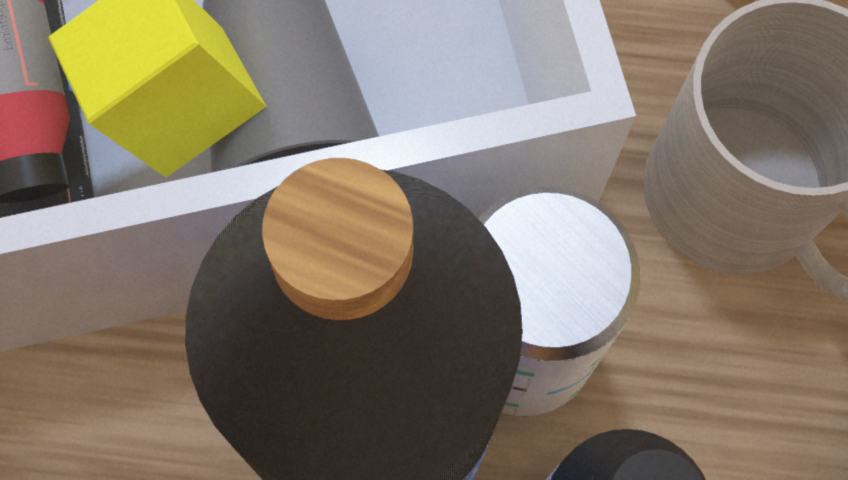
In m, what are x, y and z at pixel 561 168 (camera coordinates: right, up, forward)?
(0.056, 0.029, 0.495)

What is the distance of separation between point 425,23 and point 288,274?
0.380 m

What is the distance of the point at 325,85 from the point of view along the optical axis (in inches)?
20.22

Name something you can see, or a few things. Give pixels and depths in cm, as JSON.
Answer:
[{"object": "bottle", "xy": [355, 329], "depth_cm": 25.9}]

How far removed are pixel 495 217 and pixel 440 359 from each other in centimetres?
16.7

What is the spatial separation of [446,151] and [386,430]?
0.185 m

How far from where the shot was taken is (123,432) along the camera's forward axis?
0.539 meters

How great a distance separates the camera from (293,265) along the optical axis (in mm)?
239

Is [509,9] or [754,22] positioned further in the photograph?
[509,9]

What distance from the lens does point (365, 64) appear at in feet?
1.947

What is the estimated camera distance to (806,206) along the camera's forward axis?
1.563ft

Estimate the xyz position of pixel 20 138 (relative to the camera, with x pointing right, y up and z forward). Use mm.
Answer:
(-160, 40, 482)

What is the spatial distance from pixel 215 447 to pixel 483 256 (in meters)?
0.269

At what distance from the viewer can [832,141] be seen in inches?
21.78

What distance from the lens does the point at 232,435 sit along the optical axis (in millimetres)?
304

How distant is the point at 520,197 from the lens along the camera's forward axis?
0.446m

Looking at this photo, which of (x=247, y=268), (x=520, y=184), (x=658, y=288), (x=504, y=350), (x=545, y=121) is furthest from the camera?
(x=658, y=288)

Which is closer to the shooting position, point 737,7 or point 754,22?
point 754,22
